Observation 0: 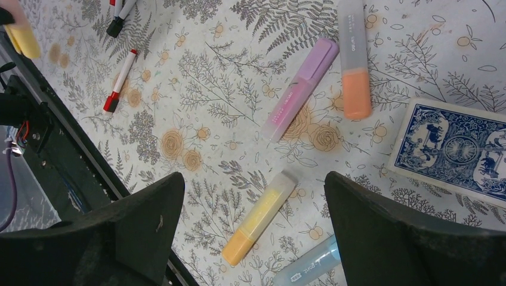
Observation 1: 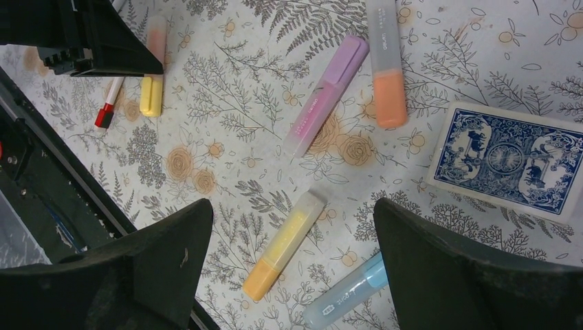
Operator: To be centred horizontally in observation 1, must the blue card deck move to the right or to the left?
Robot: left
